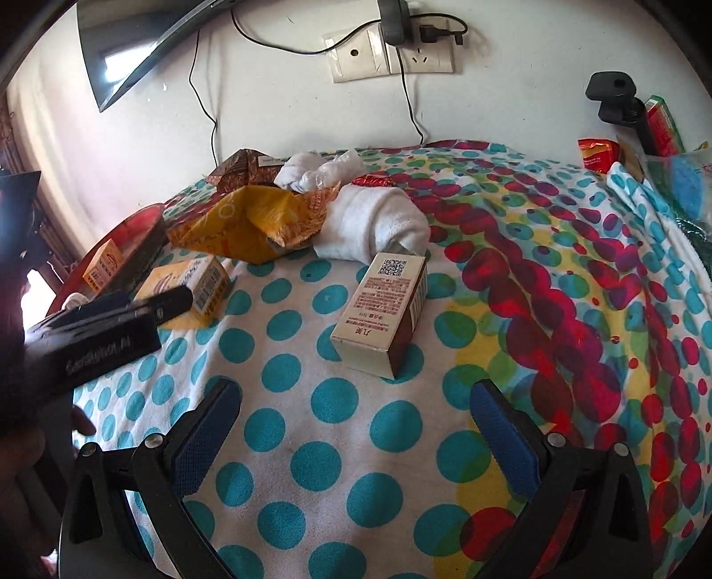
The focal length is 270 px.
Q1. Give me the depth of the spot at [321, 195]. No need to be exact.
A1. Around 0.23 m

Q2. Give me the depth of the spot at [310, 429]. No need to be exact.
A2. Around 0.12 m

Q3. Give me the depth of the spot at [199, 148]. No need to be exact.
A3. Around 0.45 m

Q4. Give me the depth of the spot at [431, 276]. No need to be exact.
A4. Around 0.17 m

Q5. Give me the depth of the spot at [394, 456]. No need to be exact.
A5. Around 0.10 m

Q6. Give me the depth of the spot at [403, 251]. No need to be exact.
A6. Around 0.16 m

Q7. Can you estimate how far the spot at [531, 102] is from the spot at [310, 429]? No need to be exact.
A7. Around 0.43 m

